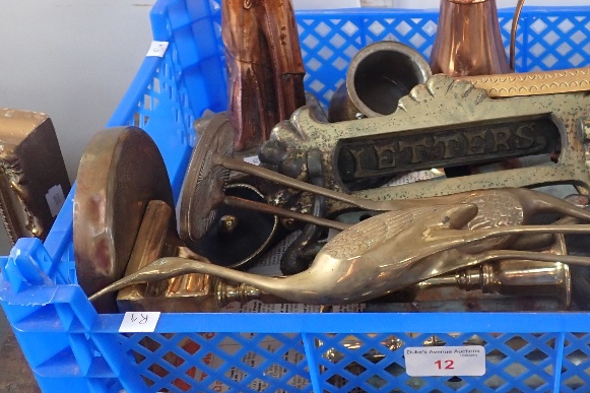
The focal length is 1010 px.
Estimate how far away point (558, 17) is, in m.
0.66
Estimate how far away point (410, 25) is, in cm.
66.9
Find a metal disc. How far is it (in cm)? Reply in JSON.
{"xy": [115, 201], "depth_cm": 46.6}
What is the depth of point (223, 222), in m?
0.56
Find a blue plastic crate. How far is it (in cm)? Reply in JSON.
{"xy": [526, 347], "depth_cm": 44.6}
